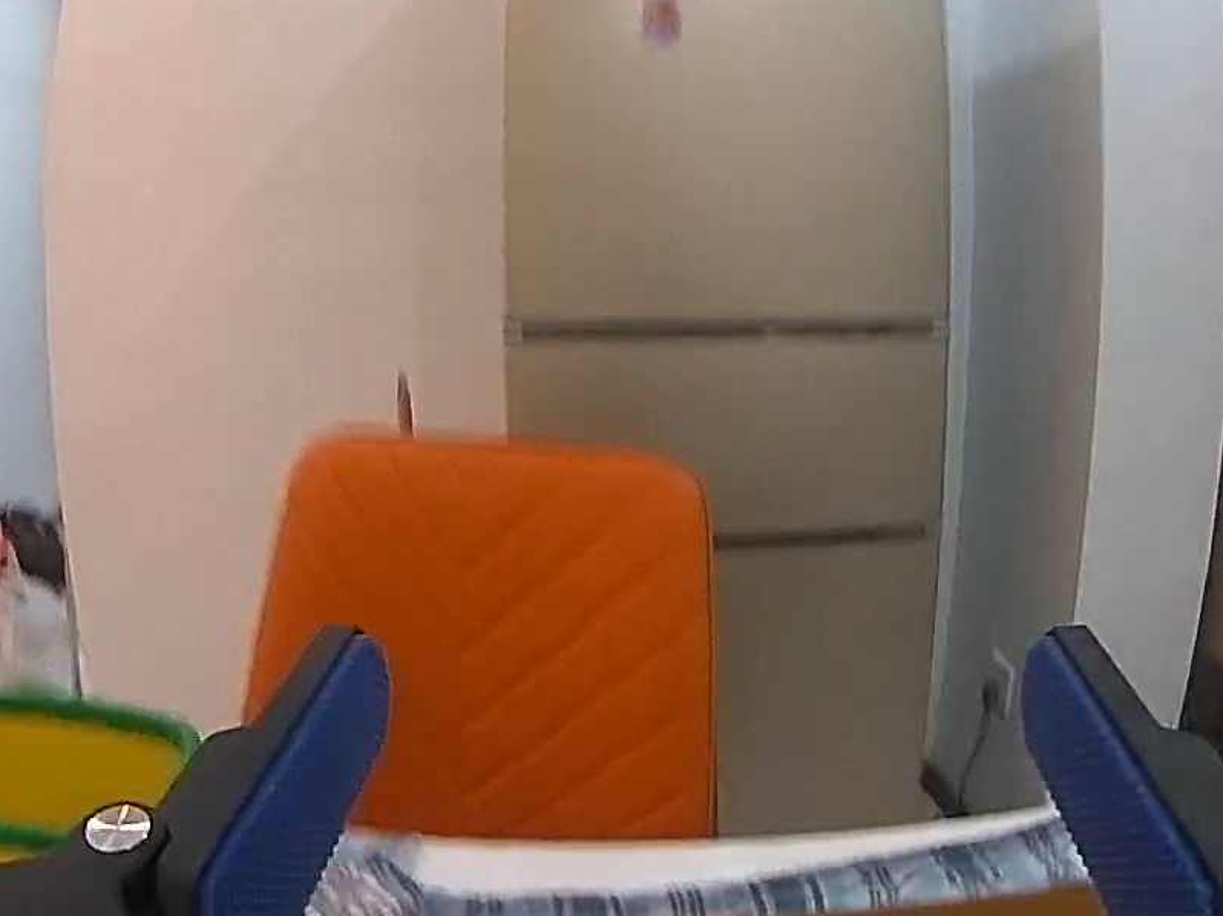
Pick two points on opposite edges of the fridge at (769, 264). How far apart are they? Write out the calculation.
True span ≈ 51.3 cm
Opposite edges: (508, 264), (949, 264)
Apparent span = 949 − 508 = 441 px
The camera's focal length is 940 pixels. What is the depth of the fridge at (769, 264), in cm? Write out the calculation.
Distance from the camera = focal length × true span / apparent span = 940 × 51.3 / 441 = 109.3 cm
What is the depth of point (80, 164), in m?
1.415
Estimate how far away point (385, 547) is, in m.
0.664
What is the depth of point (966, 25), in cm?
158.8
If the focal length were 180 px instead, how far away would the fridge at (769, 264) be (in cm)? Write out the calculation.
Distance from the camera = focal length × true span / apparent span = 180 × 51.3 / 441 = 20.9 cm
